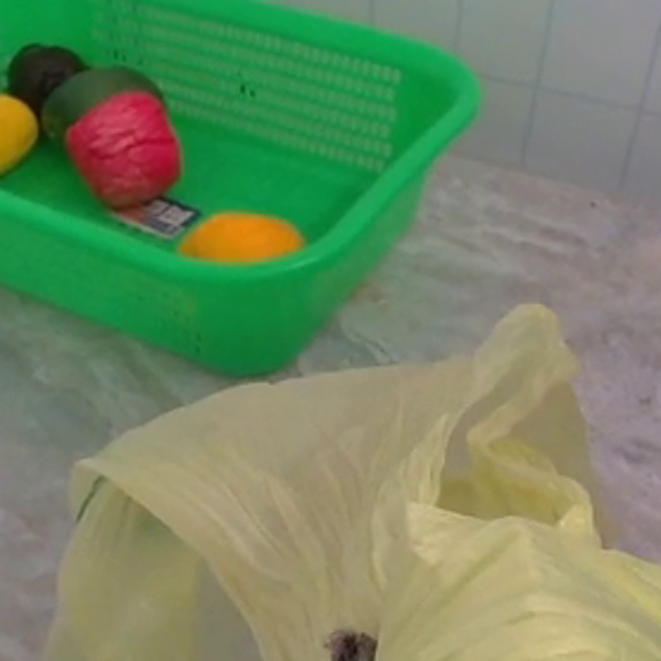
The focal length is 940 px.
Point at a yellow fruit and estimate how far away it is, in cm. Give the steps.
Pixel: (234, 236)
Endpoints: (186, 237), (303, 237)
Span in the image = 303 - 186 = 117 px
Actual span: about 6.0 cm
Depth = focal length * actual span / span in the image = 940 * 6.0 / 117 = 48.2 cm
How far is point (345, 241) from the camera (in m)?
0.431
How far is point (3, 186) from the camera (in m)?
0.617
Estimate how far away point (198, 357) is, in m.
0.490
